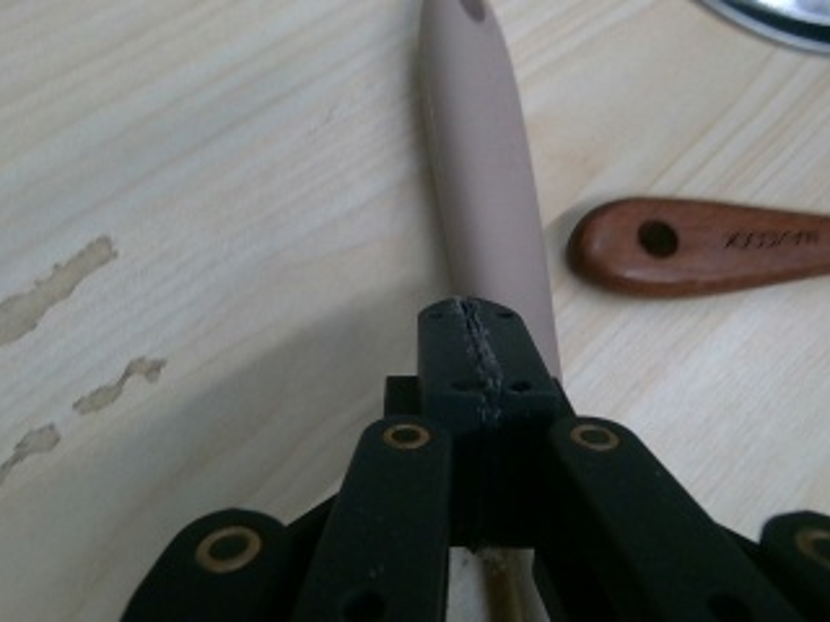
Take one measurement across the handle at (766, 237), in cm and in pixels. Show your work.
Actual span ~ 1.7 cm
Opposite edges: (766, 211), (766, 283)
Span in pixels = 283 - 211 = 72 px
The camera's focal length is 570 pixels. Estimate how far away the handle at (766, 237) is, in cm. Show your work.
Distance from the camera = focal length * actual span / span in pixels = 570 * 1.7 / 72 = 13.5 cm
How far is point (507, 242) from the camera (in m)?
0.101
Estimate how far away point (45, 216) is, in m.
0.115
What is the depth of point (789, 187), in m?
0.150
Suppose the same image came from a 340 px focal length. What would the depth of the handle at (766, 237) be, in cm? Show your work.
Distance from the camera = focal length * actual span / span in pixels = 340 * 1.7 / 72 = 8.0 cm
